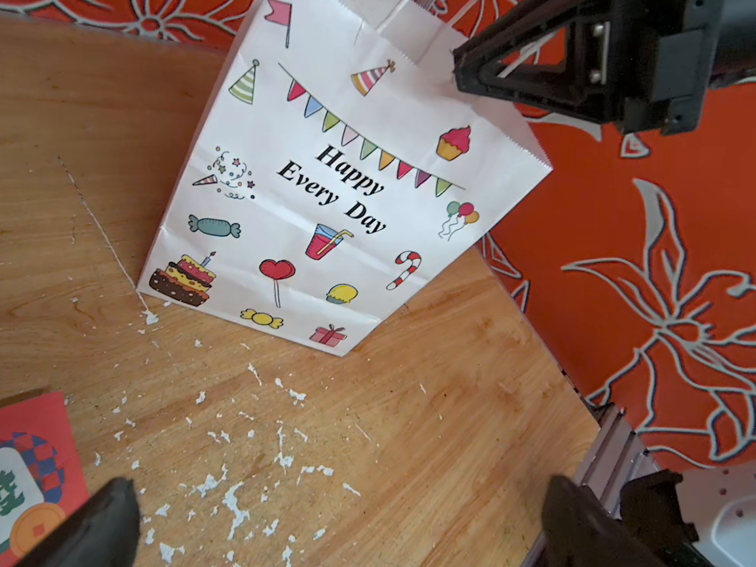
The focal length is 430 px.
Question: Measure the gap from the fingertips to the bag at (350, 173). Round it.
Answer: roughly 0.23 metres

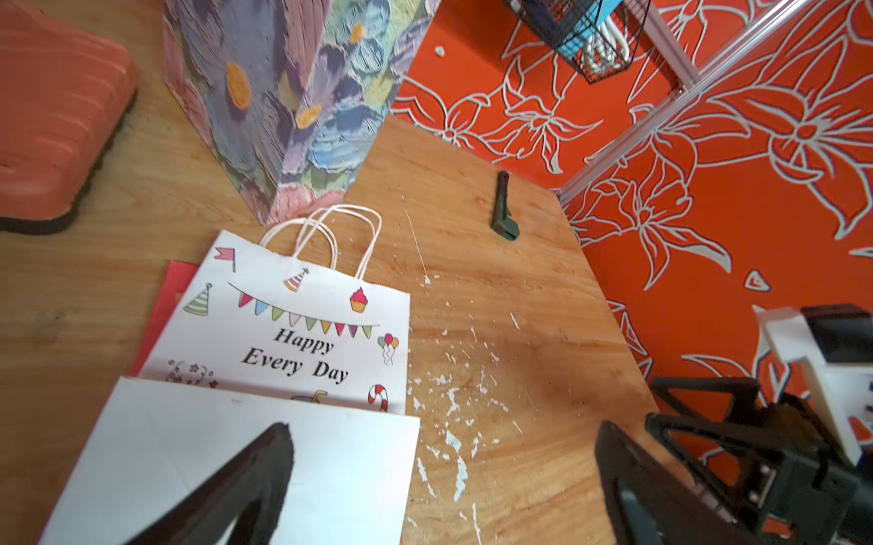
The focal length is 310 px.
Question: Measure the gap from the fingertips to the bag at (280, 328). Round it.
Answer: roughly 0.24 metres

